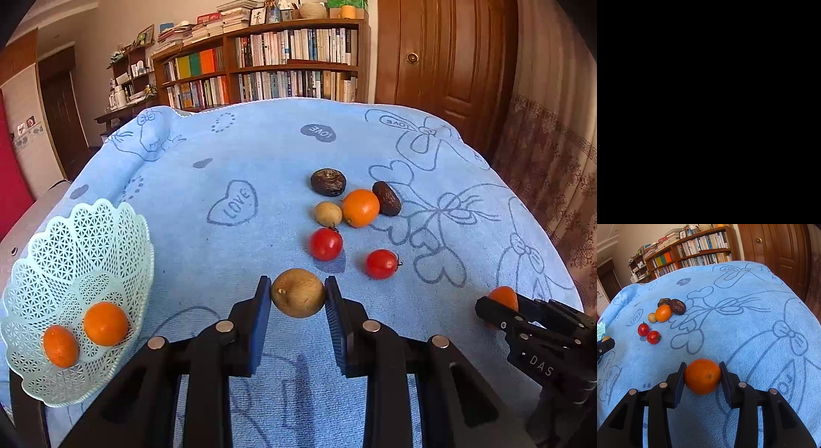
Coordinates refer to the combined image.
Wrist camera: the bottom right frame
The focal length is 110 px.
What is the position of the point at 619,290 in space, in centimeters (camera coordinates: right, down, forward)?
(-456.1, -240.7, 356.9)

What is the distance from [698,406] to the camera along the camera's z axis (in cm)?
10.1

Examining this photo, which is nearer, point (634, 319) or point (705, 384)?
point (705, 384)

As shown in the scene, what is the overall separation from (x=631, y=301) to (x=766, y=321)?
0.58m

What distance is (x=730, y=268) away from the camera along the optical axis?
0.38 metres

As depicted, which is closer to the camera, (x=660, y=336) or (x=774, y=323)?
(x=774, y=323)

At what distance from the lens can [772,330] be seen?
150 millimetres

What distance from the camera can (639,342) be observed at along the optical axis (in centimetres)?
19.7

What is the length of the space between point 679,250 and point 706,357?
5.203ft

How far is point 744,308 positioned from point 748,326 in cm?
5.4

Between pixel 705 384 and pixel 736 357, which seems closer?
pixel 705 384

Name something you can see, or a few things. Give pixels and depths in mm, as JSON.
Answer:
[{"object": "orange", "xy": [702, 376], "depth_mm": 94}]

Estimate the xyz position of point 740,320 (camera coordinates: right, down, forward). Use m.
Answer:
(0.055, -0.026, 0.178)

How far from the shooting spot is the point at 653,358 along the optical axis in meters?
0.16

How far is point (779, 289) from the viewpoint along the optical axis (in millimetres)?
228

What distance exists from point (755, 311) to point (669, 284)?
1.272 feet

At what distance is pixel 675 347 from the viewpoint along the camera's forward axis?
16.7 centimetres

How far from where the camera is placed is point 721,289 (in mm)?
265
